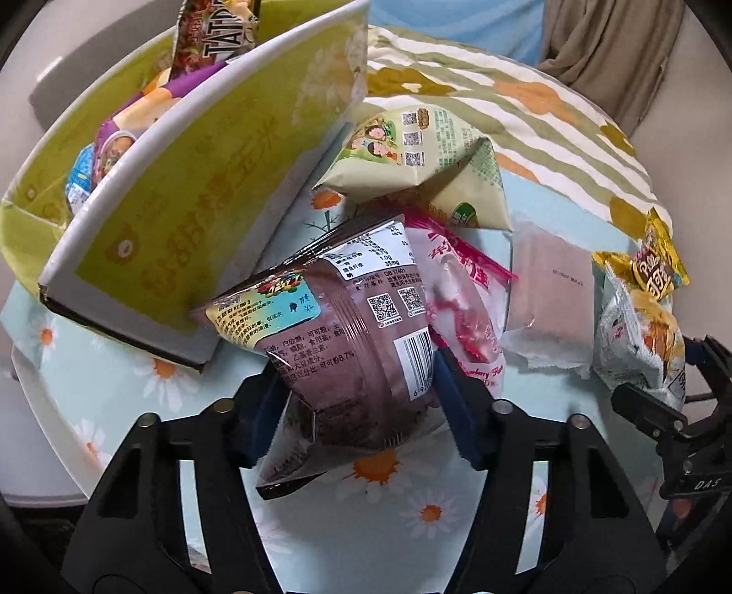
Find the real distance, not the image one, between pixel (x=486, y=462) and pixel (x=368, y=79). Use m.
About 0.800 metres
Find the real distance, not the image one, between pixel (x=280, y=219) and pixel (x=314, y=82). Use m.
About 0.103 metres
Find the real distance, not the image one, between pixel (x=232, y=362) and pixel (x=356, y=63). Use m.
About 0.259 metres
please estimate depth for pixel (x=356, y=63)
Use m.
About 0.190 metres
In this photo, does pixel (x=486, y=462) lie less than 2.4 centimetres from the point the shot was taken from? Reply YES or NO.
NO
